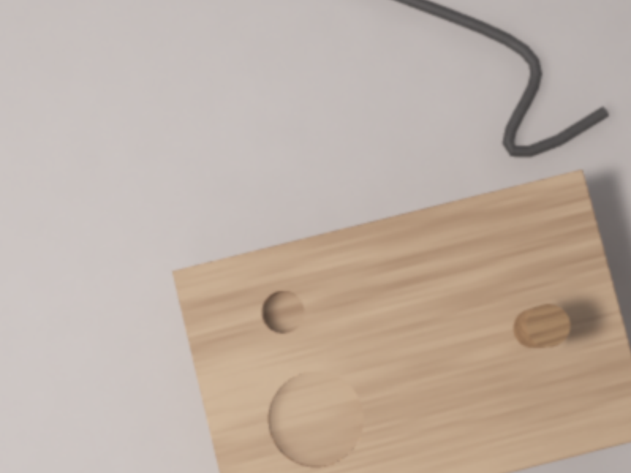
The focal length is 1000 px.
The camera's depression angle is 82 deg.
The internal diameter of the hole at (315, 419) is 3.2 cm.
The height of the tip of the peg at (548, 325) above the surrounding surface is 3.2 cm.
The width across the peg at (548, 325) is 1.3 cm.
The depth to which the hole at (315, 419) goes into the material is 0.3 cm.
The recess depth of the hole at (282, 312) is 0.8 cm.
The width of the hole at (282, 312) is 1.5 cm.
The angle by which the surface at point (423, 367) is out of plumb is 90 deg.
